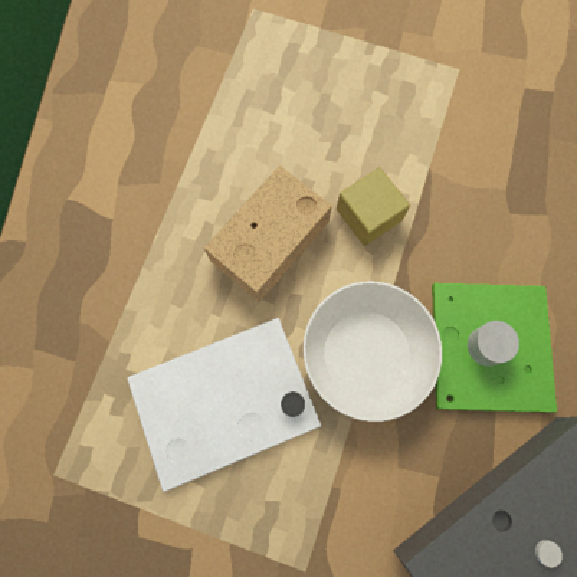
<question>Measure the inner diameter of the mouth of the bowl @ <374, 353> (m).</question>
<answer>0.13 metres</answer>
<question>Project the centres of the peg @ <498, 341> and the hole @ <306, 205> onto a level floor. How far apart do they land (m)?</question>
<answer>0.23 metres</answer>
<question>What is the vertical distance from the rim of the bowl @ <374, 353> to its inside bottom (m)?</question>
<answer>0.05 metres</answer>
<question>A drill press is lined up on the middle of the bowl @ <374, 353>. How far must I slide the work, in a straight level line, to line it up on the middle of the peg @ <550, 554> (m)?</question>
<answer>0.23 metres</answer>
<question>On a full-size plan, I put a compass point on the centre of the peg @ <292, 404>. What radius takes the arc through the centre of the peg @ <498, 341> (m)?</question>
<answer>0.21 metres</answer>
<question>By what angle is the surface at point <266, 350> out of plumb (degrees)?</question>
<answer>90 degrees</answer>
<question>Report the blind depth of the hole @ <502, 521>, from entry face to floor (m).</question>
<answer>0.01 metres</answer>
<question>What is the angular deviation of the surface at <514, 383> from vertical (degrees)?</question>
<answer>90 degrees</answer>
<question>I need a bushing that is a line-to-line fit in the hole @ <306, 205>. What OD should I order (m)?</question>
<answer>0.02 metres</answer>
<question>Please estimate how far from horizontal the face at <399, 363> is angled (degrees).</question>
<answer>0 degrees</answer>
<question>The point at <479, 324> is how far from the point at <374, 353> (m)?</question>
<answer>0.11 metres</answer>
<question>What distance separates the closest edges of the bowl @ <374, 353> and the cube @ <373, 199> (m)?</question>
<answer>0.05 metres</answer>
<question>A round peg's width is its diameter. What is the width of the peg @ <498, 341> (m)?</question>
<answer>0.04 metres</answer>
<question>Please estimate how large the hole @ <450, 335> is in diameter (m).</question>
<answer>0.02 metres</answer>
